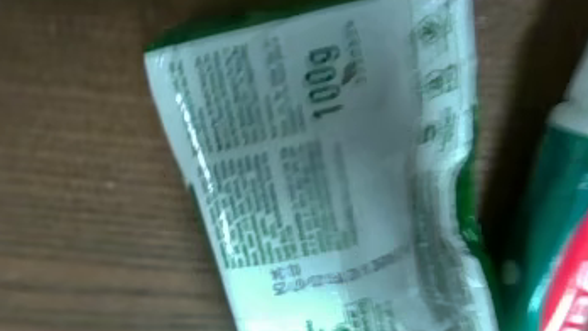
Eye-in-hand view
<question>what depth is the spot at pixel (299,142) at</question>
<answer>It's 3.5 in away.</answer>
<question>What's the extra depth of the spot at pixel (565,115) beyond the spot at pixel (340,139)?</question>
<answer>That's about 1.0 in.</answer>
<question>I'd like to know which is nearer the camera: the spot at pixel (333,203) or the spot at pixel (21,249).</question>
<answer>Pretty sure it's the spot at pixel (333,203).</answer>
<question>How far does the camera sit from the spot at pixel (83,12)?</question>
<answer>The camera is 4.3 in from the spot at pixel (83,12).</answer>
<question>The spot at pixel (551,4): more than 2 in from the lens or not? Yes or no?</question>
<answer>Yes</answer>
<question>How much distance lies between the spot at pixel (340,139) and the spot at pixel (21,249), point to point?</question>
<answer>Close to 3.2 in.</answer>
<question>Tell me the distance between the spot at pixel (565,115) and the spot at pixel (551,4).</question>
<answer>Around 1.0 in.</answer>
<question>Now find how far the spot at pixel (333,203) is from the spot at pixel (83,12).</question>
<answer>The distance is about 2.5 in.</answer>
